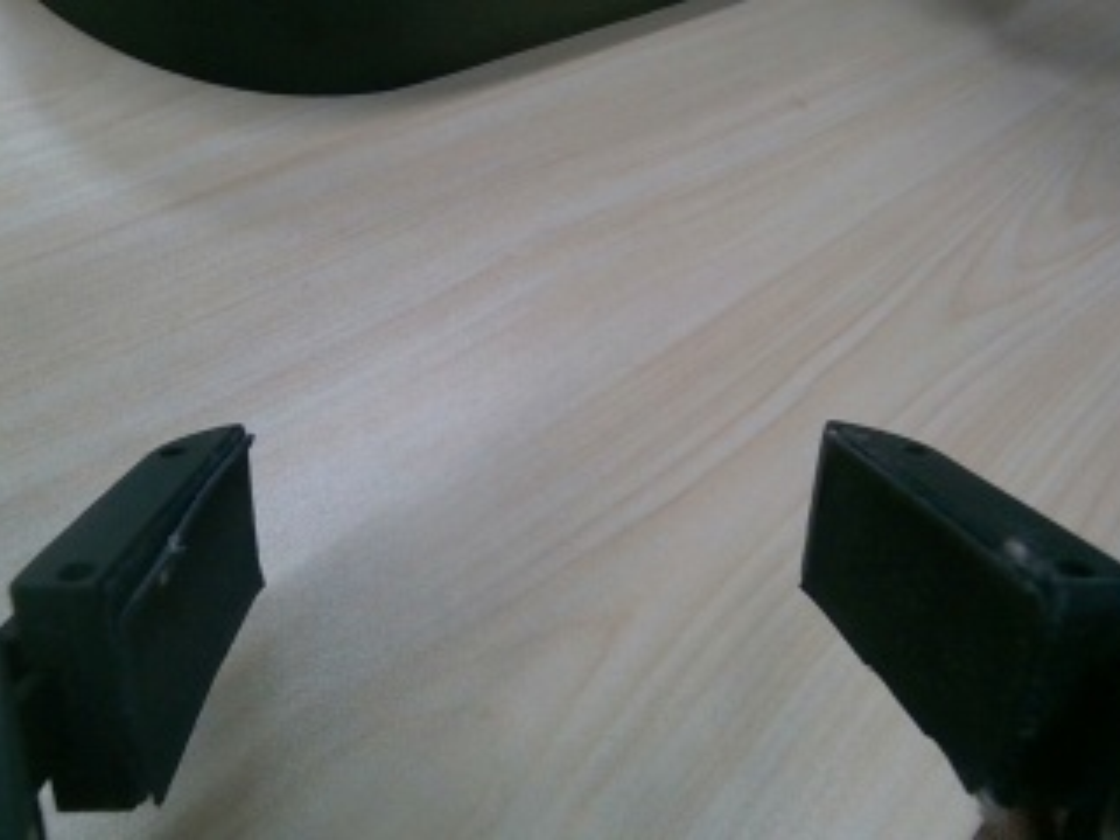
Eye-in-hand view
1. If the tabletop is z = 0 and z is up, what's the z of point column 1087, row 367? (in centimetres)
approx. 0.0 centimetres
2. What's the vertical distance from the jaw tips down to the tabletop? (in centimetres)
approx. 3.4 centimetres
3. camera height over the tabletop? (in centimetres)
approx. 13.2 centimetres
